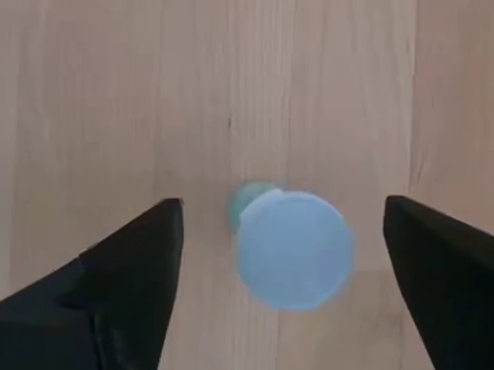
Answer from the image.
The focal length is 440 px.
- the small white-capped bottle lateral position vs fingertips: left: 0.2 cm
